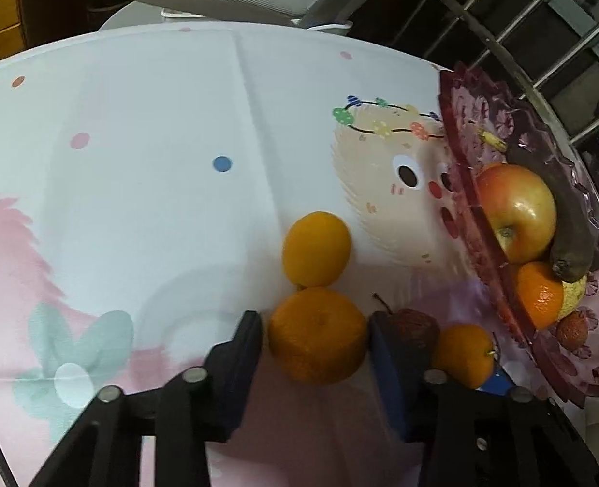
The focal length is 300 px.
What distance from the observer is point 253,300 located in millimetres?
134

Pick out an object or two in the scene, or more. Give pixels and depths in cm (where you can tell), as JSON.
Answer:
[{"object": "apple", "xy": [517, 209], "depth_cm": 14.1}, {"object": "pink glass fruit dish", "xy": [466, 120]}, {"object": "brown wrinkled fruit", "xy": [412, 325], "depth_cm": 12.9}]

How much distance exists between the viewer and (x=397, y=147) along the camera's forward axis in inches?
8.23

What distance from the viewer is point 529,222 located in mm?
138

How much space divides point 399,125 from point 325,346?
0.634 feet

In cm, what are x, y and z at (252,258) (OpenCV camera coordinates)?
(-2.2, 0.7, 14.2)

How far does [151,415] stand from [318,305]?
7.2 cm

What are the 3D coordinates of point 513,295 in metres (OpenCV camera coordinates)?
(0.088, 0.021, 0.099)

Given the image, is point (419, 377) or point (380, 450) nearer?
point (419, 377)

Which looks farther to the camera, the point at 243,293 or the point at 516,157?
the point at 516,157

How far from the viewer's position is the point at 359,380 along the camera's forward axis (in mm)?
136

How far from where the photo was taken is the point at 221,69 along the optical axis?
0.596 ft

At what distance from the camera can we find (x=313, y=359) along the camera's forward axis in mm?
103

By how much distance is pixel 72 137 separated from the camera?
0.423 ft

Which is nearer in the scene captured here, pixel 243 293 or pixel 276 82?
pixel 243 293

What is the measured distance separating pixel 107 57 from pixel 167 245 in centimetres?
16.4

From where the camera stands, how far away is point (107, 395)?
0.214 ft

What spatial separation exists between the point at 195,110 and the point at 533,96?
1.660 ft
